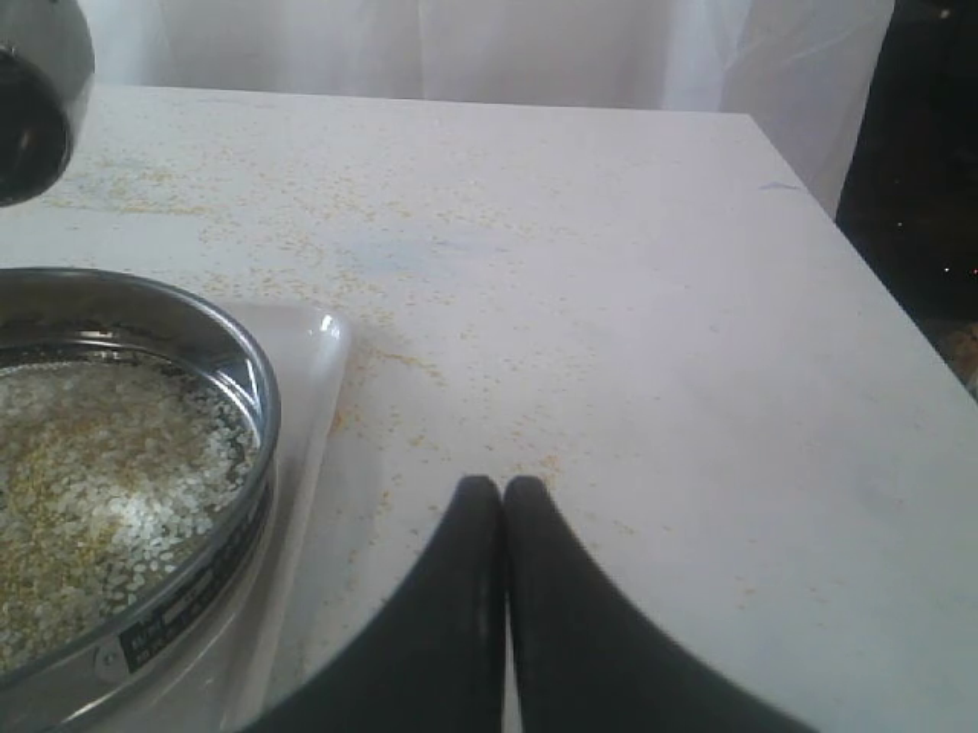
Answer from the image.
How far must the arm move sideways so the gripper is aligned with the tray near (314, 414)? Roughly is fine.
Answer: 8 cm left or so.
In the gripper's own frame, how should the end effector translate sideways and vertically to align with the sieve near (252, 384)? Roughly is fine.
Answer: Shift 10 cm left and 5 cm down.
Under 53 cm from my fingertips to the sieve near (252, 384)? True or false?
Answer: True.
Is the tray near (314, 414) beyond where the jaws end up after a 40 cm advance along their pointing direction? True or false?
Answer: False.
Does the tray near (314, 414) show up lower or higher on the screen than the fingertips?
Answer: In the shot, the tray near (314, 414) appears higher than the fingertips.
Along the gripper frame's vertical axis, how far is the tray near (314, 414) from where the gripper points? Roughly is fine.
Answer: It's 8 cm down.
